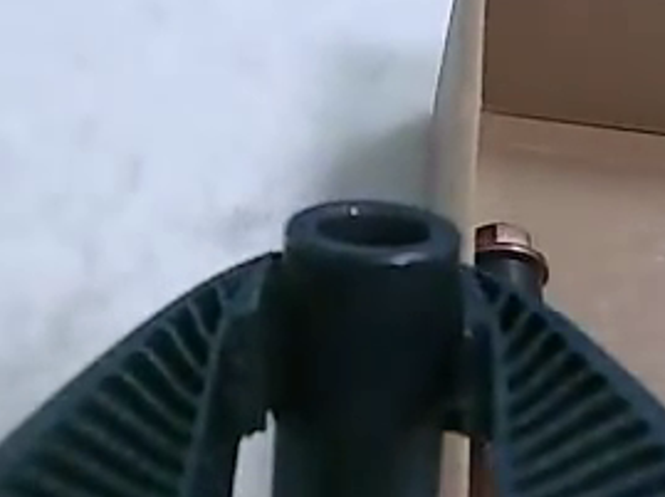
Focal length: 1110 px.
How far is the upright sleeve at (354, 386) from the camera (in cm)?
12.1
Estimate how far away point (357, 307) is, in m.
0.115
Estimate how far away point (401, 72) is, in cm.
28.9
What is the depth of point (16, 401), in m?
0.215
